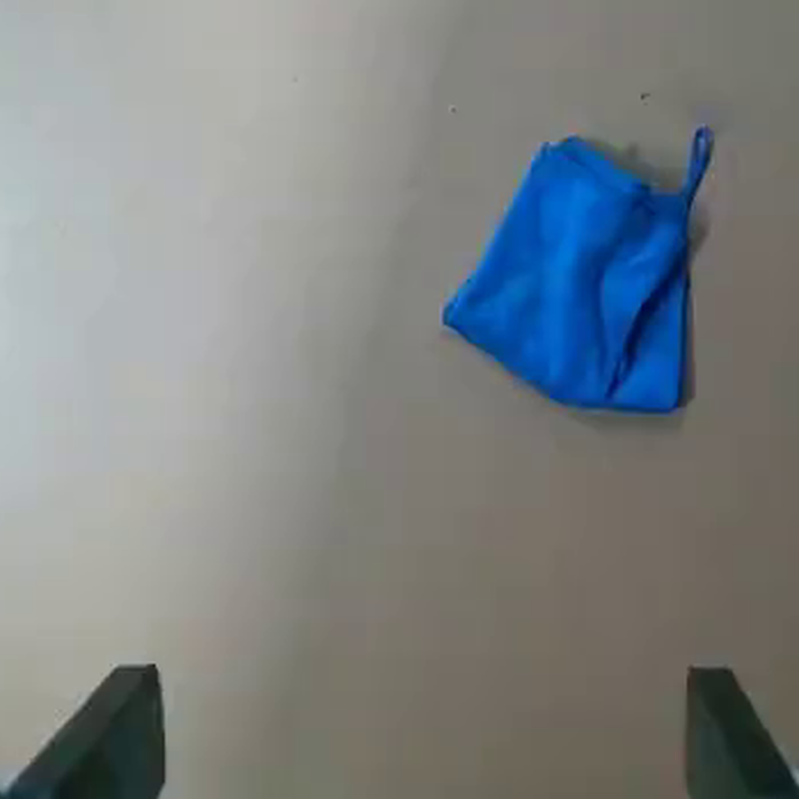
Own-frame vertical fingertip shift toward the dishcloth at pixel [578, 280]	Up.
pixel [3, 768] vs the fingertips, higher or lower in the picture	Lower.
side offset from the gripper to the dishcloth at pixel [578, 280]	Right: 7.0 cm.
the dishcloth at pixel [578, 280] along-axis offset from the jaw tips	42.2 cm.
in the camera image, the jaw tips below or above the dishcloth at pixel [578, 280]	Below.
